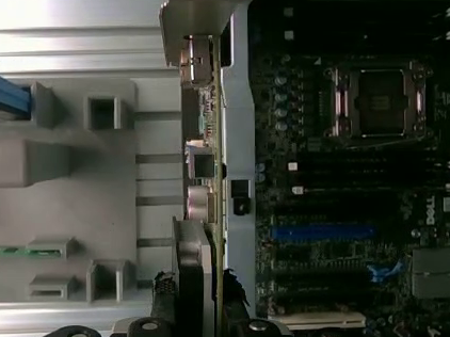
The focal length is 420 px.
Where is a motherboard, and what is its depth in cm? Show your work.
Pixel: (387, 101)
Edge pixels: (384, 2), (384, 336)
Size in the image = 336 - 2 = 334 px
Physical size ≈ 30.6 cm
Distance = focal length · physical size / size in the image = 420 · 30.6 / 334 = 38.5 cm
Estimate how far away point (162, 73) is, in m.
0.395
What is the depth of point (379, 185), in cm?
38.3
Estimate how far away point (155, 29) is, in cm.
39.3
